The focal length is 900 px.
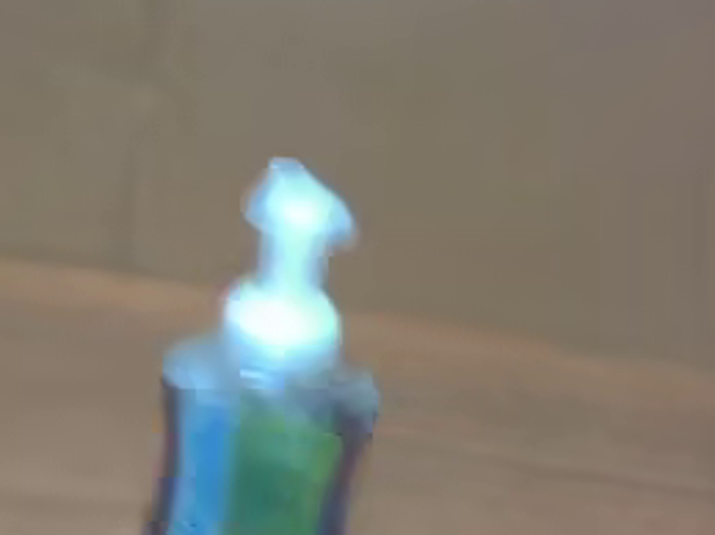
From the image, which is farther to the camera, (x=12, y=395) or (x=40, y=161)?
(x=40, y=161)

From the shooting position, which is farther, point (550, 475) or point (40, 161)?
point (40, 161)

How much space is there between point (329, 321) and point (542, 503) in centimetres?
20.0

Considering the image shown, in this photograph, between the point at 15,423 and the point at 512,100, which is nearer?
the point at 15,423

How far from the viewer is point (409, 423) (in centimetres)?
50.8

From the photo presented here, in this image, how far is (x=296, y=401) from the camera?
0.31 m

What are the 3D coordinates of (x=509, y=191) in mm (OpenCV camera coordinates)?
(95, -49, 615)

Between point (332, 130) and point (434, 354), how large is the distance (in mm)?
159

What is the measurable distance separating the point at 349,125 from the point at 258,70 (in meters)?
0.07

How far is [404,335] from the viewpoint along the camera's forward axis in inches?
24.18

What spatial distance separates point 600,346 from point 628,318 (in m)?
0.03

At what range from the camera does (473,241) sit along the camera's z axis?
62.7 centimetres

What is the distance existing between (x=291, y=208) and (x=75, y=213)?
349 mm

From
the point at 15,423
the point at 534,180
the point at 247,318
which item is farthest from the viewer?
the point at 534,180

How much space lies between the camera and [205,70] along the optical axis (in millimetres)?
572

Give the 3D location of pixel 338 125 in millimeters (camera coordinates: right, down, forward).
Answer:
(-15, -92, 592)

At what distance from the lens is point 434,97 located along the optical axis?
1.931 ft

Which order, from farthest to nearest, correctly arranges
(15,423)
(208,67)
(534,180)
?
(534,180) → (208,67) → (15,423)

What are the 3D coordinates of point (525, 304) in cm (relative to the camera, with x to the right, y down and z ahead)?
(11.2, 2.6, 64.7)

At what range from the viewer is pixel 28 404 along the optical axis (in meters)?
0.45

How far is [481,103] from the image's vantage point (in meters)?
0.59

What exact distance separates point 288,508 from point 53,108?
0.36m

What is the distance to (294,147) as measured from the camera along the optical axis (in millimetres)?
596
